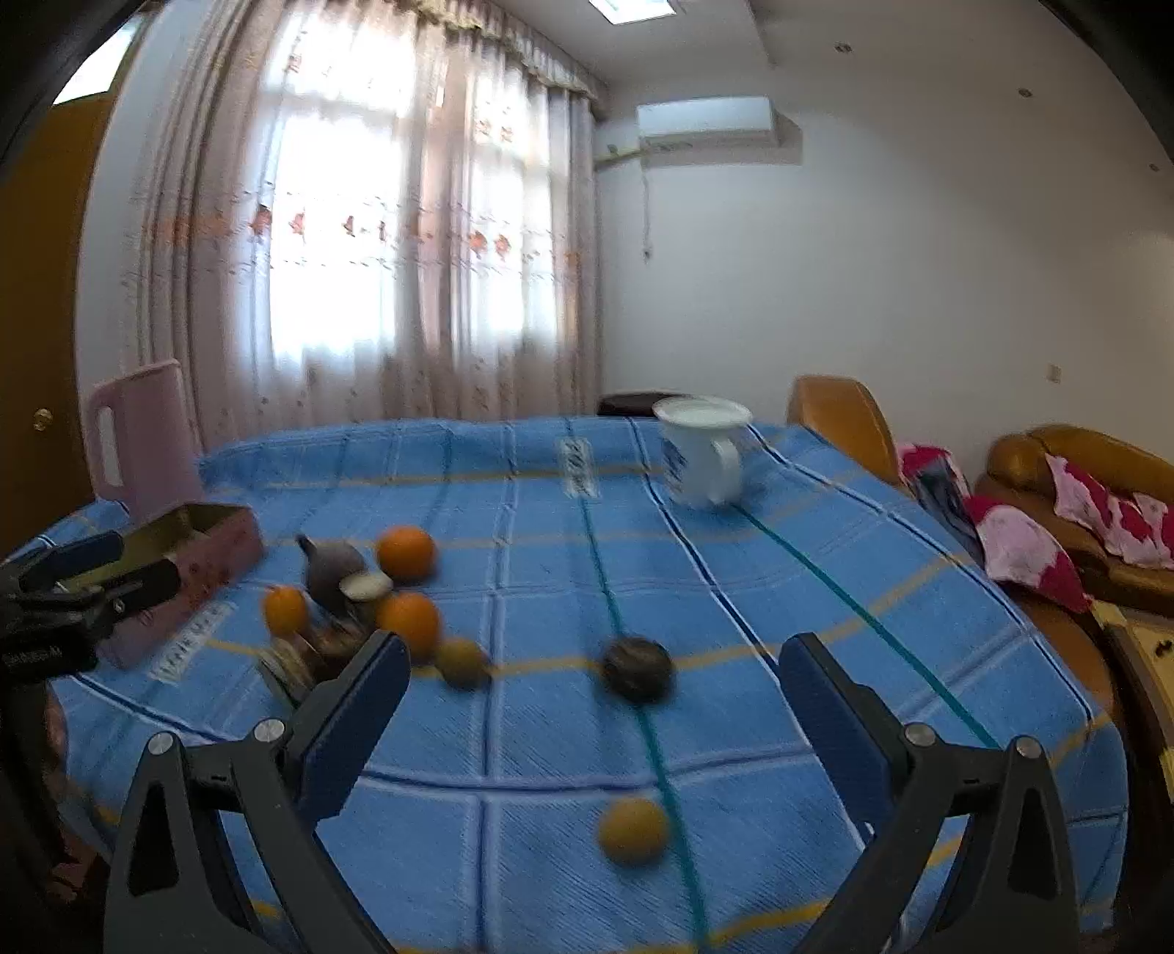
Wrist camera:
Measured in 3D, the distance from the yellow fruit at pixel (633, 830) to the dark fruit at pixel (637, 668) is 3.5 inches.
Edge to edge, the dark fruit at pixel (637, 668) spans 1.5 inches.
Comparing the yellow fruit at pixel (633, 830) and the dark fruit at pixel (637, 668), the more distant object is the dark fruit.
